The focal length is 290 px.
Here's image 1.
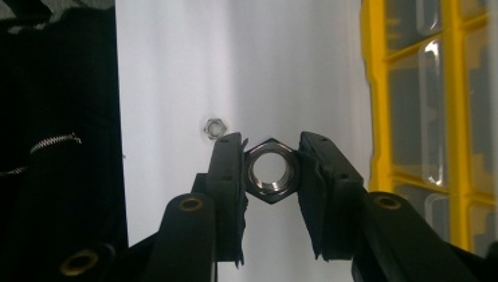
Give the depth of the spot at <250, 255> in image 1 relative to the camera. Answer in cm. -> ~32.1 cm
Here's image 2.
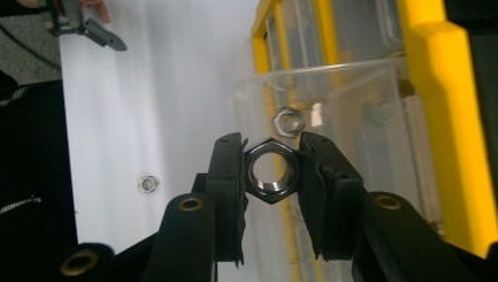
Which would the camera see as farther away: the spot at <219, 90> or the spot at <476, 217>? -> the spot at <219, 90>
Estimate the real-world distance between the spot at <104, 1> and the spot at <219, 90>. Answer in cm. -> ~18.9 cm
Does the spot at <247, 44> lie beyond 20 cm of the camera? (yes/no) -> yes
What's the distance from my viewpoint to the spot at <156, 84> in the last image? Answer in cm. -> ~40.7 cm
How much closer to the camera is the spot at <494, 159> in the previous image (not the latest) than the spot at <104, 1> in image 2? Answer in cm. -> 18.3 cm
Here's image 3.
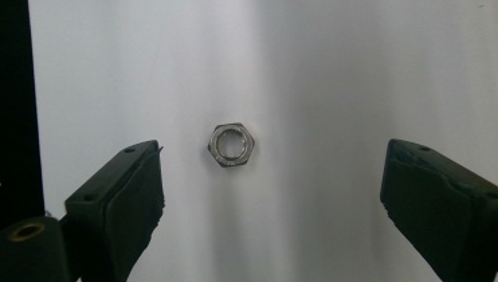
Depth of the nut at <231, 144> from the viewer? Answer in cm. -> ~15.4 cm
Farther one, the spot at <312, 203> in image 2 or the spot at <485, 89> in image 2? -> the spot at <485, 89> in image 2
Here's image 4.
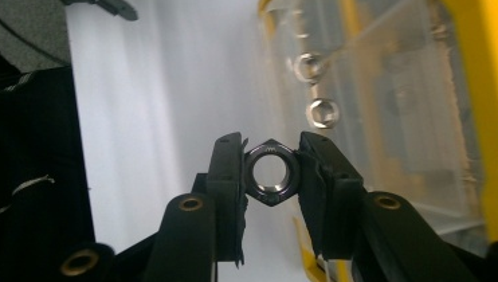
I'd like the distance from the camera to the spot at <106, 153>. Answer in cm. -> ~38.5 cm
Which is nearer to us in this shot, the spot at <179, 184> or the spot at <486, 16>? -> the spot at <486, 16>
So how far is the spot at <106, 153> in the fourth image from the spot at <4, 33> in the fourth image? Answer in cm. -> ~94.4 cm
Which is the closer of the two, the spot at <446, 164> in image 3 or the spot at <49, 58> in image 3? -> the spot at <446, 164> in image 3
